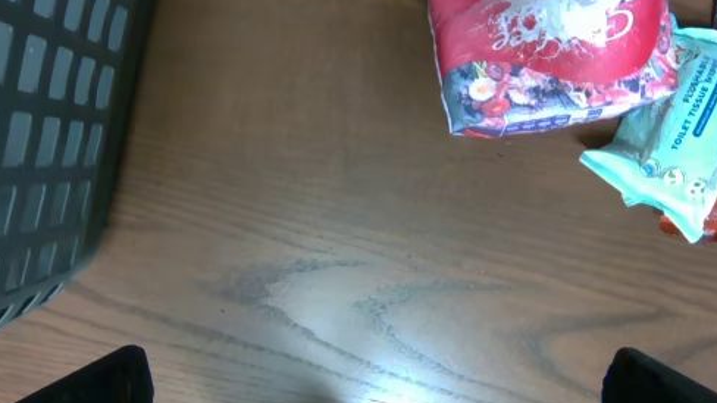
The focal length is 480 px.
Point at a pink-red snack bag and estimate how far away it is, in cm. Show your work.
Location: (551, 16)
Edges: (436, 42), (669, 14)
Size in the image = sqrt((669 - 436)^2 + (42 - 14)^2) = 235 px
Physical size: about 13.3 cm
Distance = focal length * physical size / size in the image = 480 * 13.3 / 235 = 27.2 cm
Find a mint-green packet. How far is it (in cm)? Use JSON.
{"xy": [661, 161], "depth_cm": 28.0}
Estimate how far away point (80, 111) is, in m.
0.269
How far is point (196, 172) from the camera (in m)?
0.343
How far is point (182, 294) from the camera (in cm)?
35.0
